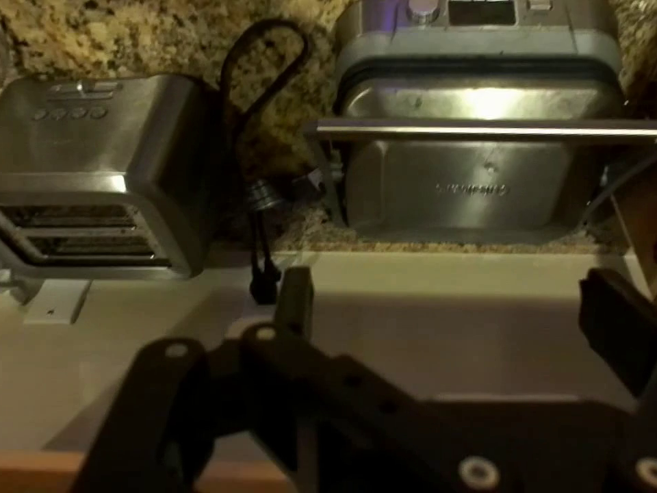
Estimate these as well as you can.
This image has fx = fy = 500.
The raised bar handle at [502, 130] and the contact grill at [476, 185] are 12.2 centimetres apart.
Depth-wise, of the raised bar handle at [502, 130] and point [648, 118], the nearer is the raised bar handle at [502, 130].
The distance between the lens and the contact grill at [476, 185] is 53.4 centimetres.
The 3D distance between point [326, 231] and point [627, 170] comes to 39.5 centimetres.
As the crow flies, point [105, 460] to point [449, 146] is 46.0 centimetres.
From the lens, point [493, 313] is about 64.8 centimetres away.
